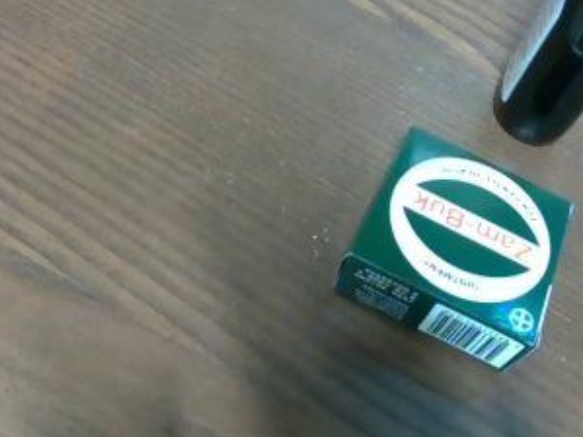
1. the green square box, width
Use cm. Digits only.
6
